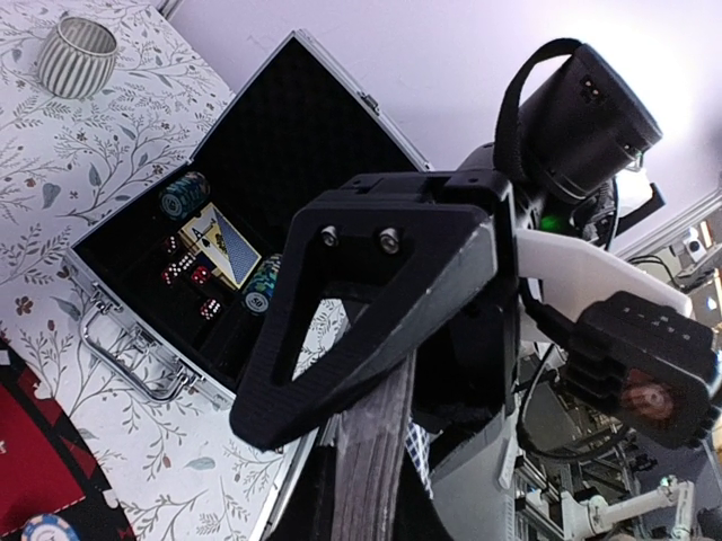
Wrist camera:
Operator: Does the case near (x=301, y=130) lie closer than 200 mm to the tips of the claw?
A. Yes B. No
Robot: B. No
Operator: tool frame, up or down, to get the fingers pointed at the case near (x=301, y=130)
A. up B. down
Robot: A. up
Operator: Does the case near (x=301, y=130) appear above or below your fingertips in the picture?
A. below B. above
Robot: B. above
